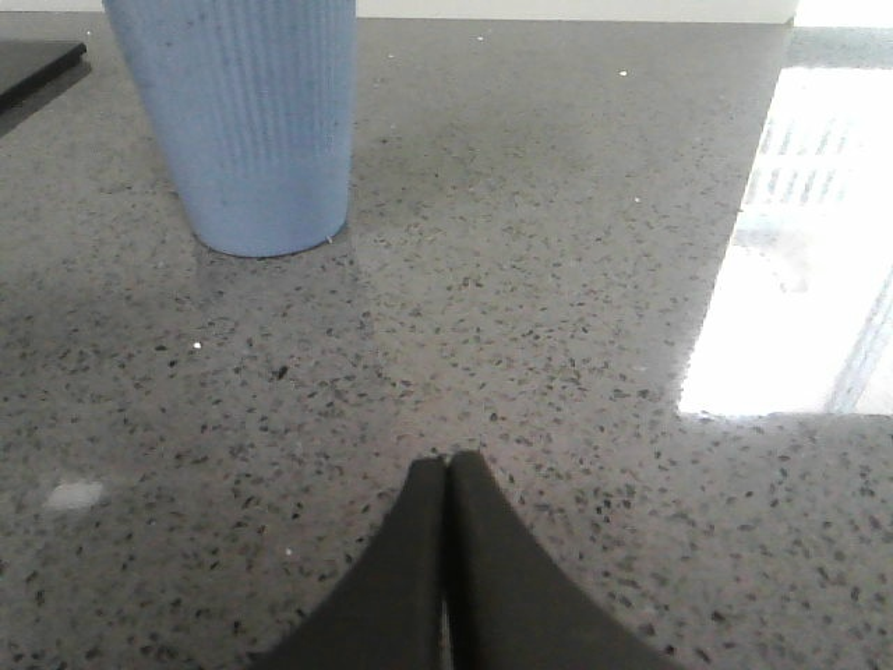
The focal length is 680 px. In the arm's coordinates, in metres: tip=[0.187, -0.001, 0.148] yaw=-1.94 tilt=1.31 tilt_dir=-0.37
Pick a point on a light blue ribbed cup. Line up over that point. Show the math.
Light blue ribbed cup: pixel (243, 80)
Spot straight below the gripper: (460, 615)
Offset right in the image ≈ -0.056 m
Offset up in the image ≈ 0.121 m
Image right, in the arm's axes = (cos(yaw), sin(yaw)) = (cos(-1.94), sin(-1.94)) = (-0.361, -0.933)
Image up, in the arm's axes = (-sin(yaw), cos(yaw)) = (0.933, -0.361)
Move = offset right * image right + offset up * image up = -0.056 * (-0.361, -0.933) + 0.121 * (0.933, -0.361) = (0.133, 0.009) m
Goal = tip + move = (0.187, -0.001) + (0.133, 0.009) = (0.320, 0.008) m
Length of the move = sqrt(0.133^2 + 0.009^2) = 0.133 m
Already lined up (within 0.02 m)? 0.133 >= 0.02, so no
